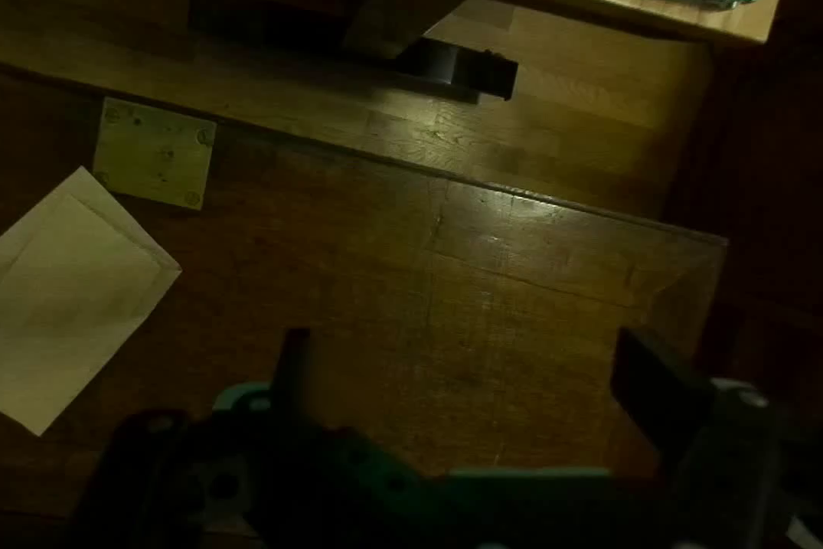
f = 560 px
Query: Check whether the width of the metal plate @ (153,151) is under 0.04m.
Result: no
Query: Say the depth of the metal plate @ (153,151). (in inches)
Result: 16.4in
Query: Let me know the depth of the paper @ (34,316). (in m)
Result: 0.422m
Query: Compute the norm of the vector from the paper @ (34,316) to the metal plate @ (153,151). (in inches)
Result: 6.0in
